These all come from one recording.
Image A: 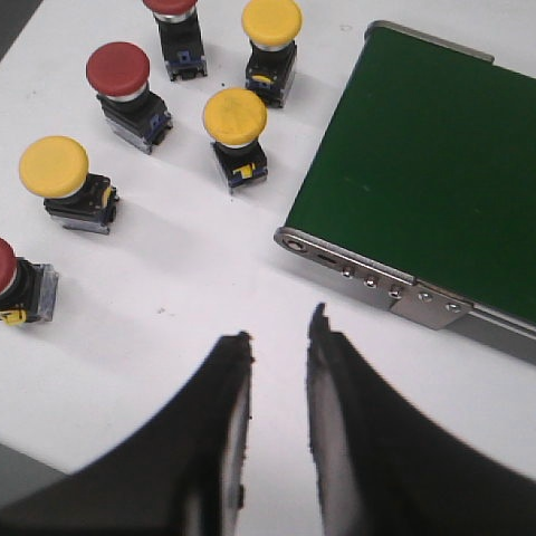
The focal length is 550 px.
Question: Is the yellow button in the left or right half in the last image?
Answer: Left.

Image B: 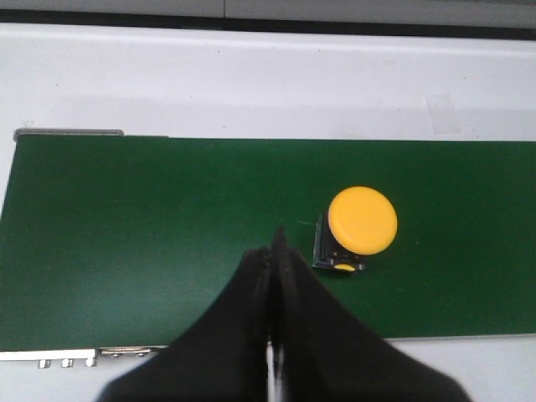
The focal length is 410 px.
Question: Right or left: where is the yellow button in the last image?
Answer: Right.

